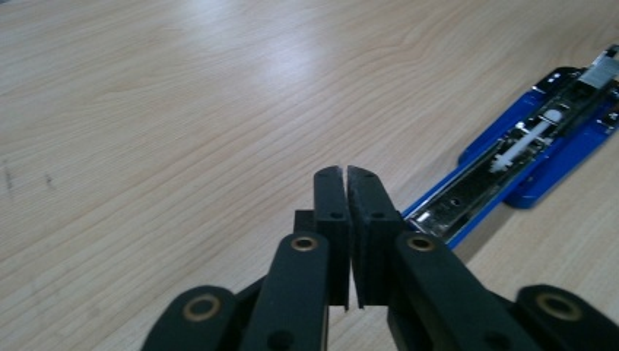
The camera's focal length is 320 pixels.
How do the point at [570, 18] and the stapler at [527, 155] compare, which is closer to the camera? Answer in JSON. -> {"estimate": "stapler at [527, 155]"}
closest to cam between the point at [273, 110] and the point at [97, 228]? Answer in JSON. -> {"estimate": "point at [97, 228]"}
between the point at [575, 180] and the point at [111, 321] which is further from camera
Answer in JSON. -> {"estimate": "point at [575, 180]"}
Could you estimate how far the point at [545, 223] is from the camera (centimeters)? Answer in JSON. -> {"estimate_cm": 17.7}
